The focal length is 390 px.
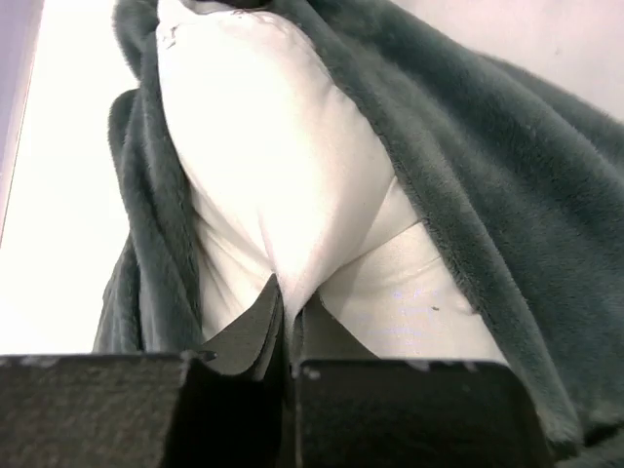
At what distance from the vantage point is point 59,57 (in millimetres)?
484

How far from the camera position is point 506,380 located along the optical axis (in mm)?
34

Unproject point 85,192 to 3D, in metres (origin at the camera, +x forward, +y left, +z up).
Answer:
(0.489, 0.290, 0.055)

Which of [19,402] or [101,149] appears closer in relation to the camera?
[19,402]

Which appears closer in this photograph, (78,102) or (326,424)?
(326,424)

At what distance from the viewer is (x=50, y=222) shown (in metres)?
0.506

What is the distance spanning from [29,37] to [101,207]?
0.236 m

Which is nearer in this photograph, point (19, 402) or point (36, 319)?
point (19, 402)

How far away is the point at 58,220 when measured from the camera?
503 mm

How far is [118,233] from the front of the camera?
18.99 inches

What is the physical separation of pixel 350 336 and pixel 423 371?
0.055m

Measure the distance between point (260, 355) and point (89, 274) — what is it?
0.504m

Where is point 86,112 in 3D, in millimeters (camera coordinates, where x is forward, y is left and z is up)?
(480, 283, 153)

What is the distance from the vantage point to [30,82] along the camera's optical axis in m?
0.501

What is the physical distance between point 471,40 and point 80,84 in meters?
0.452

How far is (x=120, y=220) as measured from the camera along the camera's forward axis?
1.577 feet

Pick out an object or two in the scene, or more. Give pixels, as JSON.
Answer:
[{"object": "pillowcase", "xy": [268, 136]}]

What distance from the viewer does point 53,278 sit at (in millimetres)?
511
